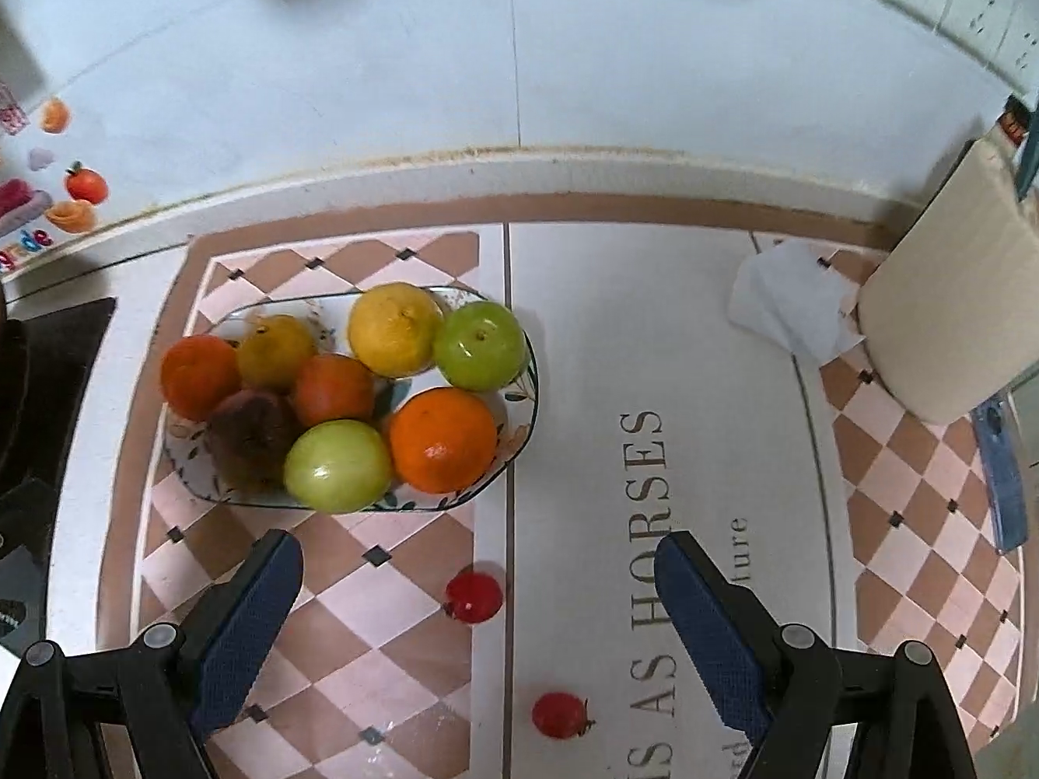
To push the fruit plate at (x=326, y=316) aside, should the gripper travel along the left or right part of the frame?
left
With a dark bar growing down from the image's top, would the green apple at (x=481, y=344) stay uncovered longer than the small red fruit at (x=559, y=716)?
no
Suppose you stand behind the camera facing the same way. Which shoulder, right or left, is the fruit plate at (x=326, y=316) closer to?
left
